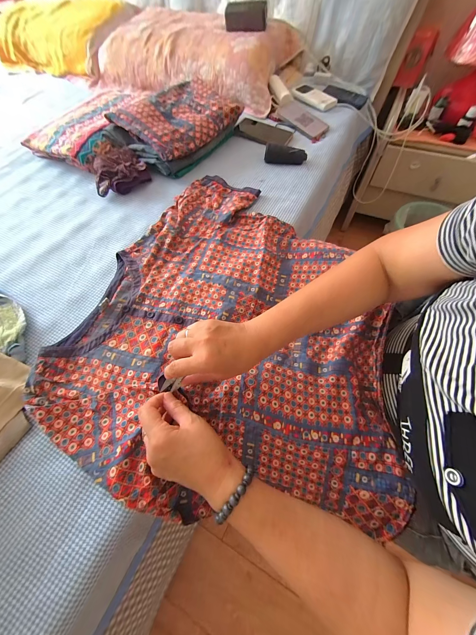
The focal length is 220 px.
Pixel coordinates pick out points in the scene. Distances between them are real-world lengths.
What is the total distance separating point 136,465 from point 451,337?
39.0 centimetres

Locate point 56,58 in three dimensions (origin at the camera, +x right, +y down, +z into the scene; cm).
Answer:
(-71.4, -101.9, 88.5)

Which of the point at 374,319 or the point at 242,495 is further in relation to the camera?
the point at 374,319

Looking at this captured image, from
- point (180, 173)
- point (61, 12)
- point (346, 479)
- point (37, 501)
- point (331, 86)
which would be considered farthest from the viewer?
point (61, 12)

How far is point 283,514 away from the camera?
0.231 meters

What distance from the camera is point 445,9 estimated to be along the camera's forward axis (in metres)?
0.781

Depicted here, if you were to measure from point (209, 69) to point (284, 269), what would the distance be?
0.759 meters

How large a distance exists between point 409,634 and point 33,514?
1.538 ft

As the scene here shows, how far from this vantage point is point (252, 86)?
0.698 metres

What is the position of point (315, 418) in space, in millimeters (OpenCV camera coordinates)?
(110, 141, 316)

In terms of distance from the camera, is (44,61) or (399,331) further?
(44,61)

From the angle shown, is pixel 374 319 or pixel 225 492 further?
pixel 374 319

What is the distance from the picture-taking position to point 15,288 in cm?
41.9

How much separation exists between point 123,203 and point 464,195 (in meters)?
1.181

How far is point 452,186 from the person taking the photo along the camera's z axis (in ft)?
2.756

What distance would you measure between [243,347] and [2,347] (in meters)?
0.377

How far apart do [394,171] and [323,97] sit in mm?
395

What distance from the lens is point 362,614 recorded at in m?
0.190

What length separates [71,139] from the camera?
22.56 inches

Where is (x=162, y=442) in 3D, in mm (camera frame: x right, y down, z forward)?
(-80, 132, 237)

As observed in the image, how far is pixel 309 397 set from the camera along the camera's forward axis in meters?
0.331

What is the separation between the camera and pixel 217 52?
69.6 cm

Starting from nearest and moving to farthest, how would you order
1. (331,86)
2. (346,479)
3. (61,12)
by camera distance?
(346,479), (331,86), (61,12)
